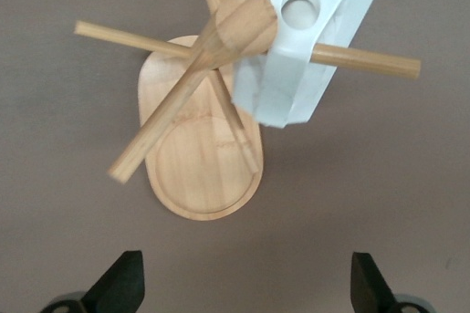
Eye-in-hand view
Question: I need to point straight at the cup at pixel (295,17). How much left/right, how much up/down? Report lengths in millimeters.
Answer: 22mm right and 117mm up.

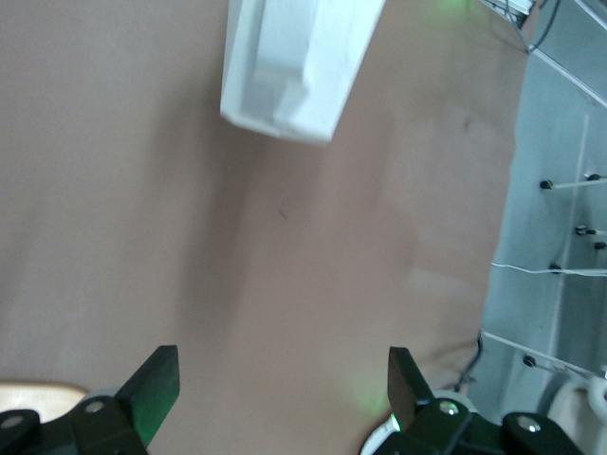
Question: I need to point straight at the cup. How much left/right, how much up/down? Report lengths in millimeters.
Answer: 5mm right and 135mm up.

